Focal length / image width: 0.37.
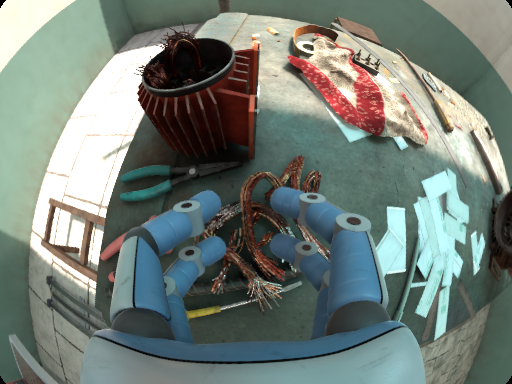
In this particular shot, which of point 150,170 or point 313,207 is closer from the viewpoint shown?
point 313,207

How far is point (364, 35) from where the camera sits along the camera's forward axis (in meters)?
0.94

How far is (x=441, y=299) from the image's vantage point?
0.18m

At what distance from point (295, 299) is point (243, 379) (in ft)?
0.66

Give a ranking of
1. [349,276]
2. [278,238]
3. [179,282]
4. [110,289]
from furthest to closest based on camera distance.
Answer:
[110,289]
[278,238]
[179,282]
[349,276]

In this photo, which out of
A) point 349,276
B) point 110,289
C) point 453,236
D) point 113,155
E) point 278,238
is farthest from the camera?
point 113,155

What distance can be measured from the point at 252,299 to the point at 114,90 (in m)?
2.13

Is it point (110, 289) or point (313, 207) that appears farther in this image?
point (110, 289)

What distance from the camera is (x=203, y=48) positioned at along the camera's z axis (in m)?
0.18

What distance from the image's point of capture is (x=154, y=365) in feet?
0.07

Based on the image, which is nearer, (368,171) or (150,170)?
(150,170)

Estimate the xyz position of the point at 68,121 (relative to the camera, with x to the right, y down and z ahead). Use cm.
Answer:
(-203.5, -76.5, 123.6)

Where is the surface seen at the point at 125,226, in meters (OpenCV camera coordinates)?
(-0.172, 0.045, 0.207)

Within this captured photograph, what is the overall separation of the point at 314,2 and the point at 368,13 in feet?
2.14

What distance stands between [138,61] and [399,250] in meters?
2.48

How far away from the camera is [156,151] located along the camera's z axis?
0.785ft

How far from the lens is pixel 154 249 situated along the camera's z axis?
7.4 centimetres

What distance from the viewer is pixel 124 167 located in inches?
9.10

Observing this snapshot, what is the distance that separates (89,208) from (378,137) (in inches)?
62.70

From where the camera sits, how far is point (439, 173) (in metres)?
0.25

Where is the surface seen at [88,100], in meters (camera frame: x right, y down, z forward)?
(-1.808, -0.988, 1.311)

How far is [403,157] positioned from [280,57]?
0.30 metres

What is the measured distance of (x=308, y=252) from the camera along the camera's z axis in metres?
0.12
